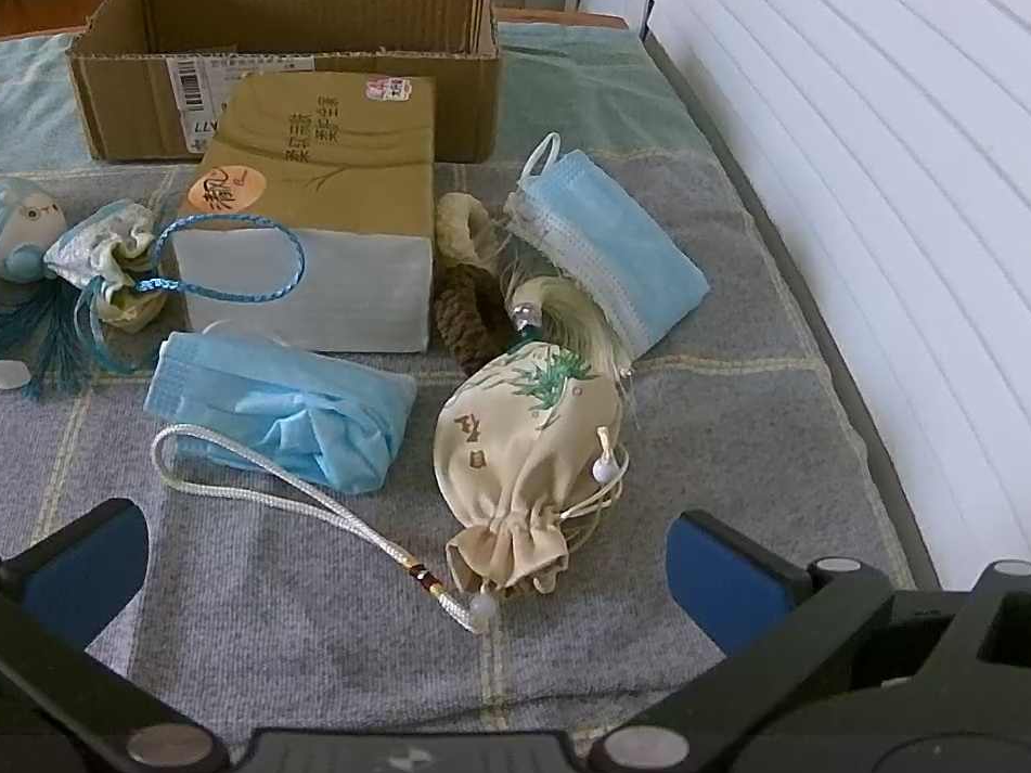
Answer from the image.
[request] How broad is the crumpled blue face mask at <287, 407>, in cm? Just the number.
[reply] 3.8
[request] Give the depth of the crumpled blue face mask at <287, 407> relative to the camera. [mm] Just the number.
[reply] 261
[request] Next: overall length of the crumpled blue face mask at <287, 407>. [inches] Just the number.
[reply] 3.4
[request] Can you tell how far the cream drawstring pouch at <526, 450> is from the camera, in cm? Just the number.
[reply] 24.8
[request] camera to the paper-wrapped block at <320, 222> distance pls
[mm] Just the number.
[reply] 283
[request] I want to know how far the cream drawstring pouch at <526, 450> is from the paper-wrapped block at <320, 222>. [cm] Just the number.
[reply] 10.7
